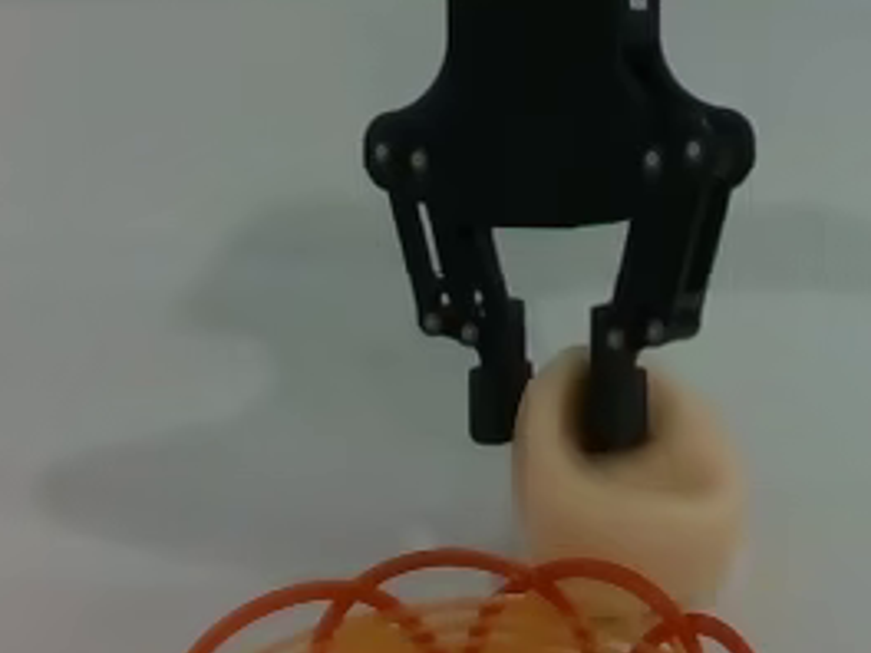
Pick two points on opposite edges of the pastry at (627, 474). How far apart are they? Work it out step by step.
True size ≈ 5.1 cm
Edge pixels: (517, 440), (744, 511)
Size in the image = √((744 − 517)² + (511 − 440)²) = 238 px
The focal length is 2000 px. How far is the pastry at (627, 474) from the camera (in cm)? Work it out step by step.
Distance from the camera = focal length × true size ÷ size in the image = 2000 × 5.1 ÷ 238 = 42.9 cm
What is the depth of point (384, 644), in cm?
39.0
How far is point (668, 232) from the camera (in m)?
0.42
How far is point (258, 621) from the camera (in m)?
0.40
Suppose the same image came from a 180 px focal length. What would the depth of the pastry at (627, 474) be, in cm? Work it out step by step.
Distance from the camera = focal length × true size ÷ size in the image = 180 × 5.1 ÷ 238 = 3.9 cm
